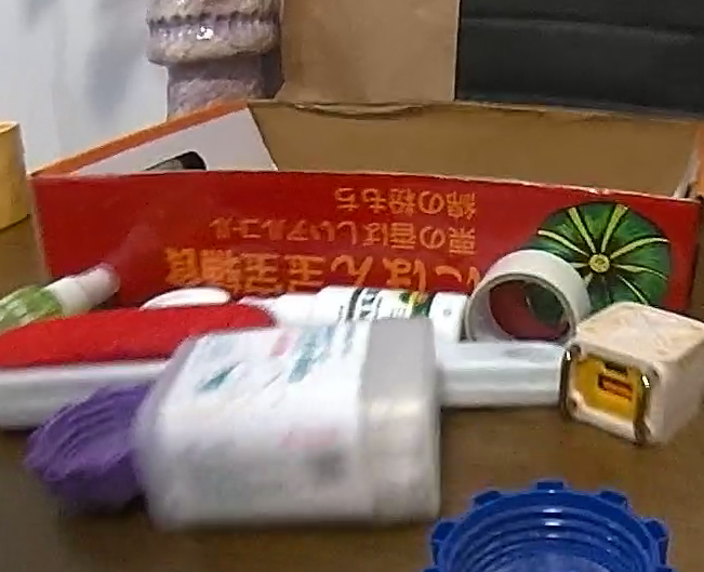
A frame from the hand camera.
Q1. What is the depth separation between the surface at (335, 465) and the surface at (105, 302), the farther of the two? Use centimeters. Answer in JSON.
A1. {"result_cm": 19.3}

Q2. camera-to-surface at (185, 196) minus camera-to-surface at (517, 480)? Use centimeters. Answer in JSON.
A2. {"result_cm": 11.8}

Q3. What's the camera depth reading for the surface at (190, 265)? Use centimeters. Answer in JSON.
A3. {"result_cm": 37.7}

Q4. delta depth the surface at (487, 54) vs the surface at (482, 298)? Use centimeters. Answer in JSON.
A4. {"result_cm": 33.5}

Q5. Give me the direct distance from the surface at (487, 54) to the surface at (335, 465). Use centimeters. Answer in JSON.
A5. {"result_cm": 51.3}

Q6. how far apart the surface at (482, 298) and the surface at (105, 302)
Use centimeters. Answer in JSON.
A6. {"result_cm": 19.7}

